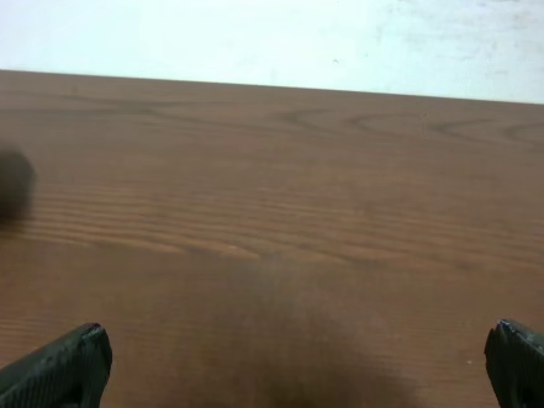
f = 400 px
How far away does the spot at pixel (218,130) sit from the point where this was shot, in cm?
49.8
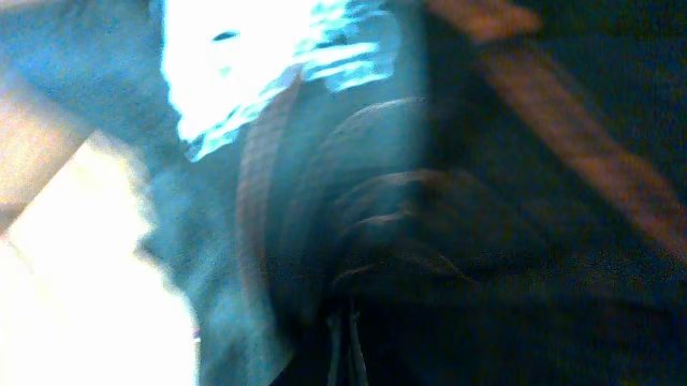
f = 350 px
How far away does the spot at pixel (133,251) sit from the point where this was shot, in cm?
22.0
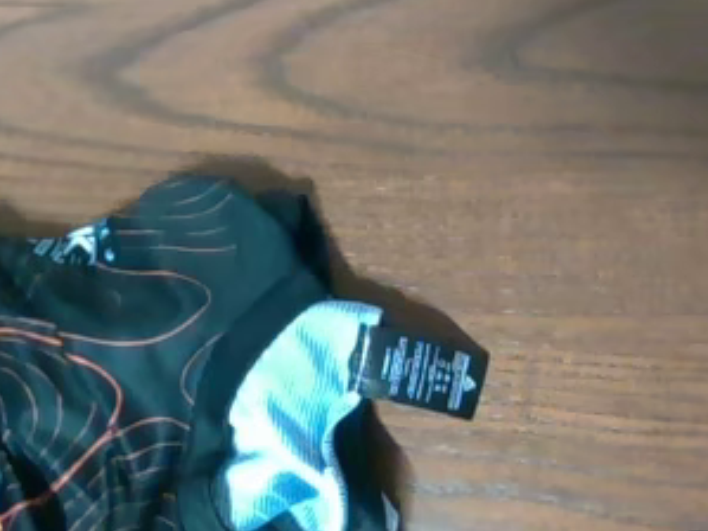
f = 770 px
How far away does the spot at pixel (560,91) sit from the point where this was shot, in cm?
34.9
